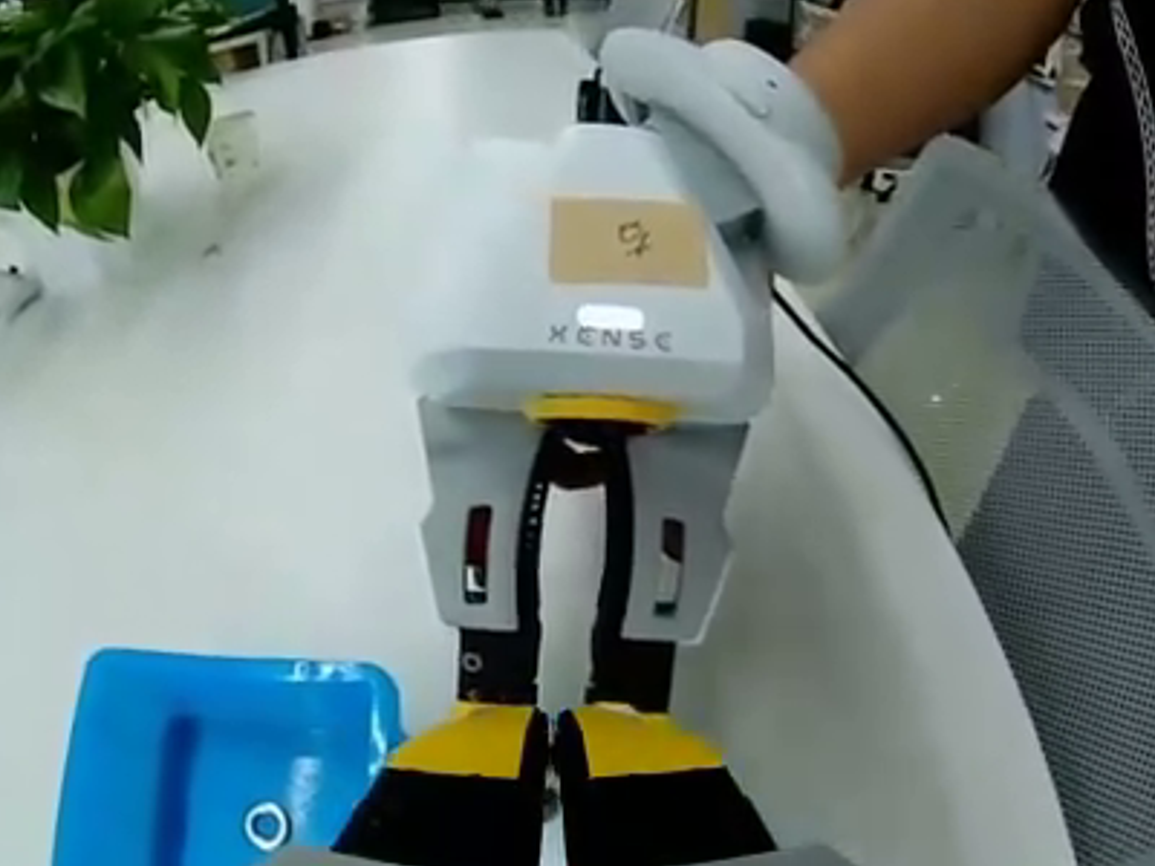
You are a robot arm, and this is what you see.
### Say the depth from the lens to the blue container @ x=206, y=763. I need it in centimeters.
18.7 cm.

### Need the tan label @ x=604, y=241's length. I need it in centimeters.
2.5 cm.

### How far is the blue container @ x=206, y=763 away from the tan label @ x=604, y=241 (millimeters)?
236 mm.

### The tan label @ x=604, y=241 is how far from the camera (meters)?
0.094 m.

